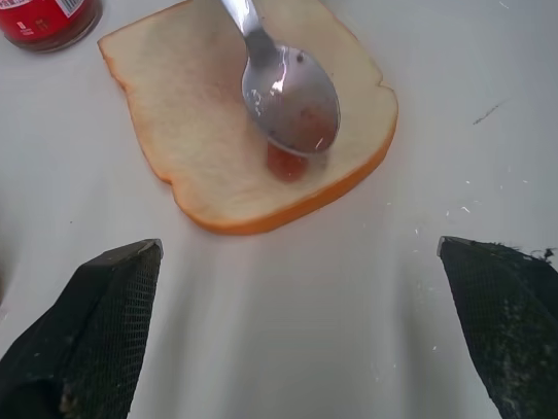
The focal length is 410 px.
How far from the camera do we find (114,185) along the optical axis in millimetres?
184

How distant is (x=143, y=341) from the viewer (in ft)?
0.290

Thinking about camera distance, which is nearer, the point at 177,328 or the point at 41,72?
the point at 177,328

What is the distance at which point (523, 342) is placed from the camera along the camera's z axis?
69 millimetres

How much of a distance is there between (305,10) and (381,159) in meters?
0.083

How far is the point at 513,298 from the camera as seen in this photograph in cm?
7.2

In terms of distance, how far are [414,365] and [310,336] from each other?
0.115 ft

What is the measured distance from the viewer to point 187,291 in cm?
15.6

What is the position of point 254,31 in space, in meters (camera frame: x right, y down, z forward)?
(-0.008, -0.056, 0.128)

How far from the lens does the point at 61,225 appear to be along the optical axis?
0.585ft

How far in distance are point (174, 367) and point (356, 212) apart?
89 mm

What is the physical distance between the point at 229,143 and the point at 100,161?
0.068 meters

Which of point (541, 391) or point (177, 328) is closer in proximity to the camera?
point (541, 391)

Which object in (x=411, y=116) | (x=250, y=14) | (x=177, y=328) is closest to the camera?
(x=250, y=14)

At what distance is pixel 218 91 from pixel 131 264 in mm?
120

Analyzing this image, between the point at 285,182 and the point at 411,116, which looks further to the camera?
the point at 411,116

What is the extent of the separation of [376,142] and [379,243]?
0.126 feet

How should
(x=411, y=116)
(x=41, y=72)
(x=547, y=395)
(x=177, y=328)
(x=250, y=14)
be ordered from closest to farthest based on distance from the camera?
(x=547, y=395)
(x=250, y=14)
(x=177, y=328)
(x=411, y=116)
(x=41, y=72)

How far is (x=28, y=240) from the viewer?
0.178 metres

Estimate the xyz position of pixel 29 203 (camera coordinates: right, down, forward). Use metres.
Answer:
(-0.117, -0.003, 0.187)

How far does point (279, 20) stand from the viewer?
0.627 feet

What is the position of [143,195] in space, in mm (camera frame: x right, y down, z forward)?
(-60, -6, 179)

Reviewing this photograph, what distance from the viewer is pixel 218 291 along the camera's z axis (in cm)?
15.4
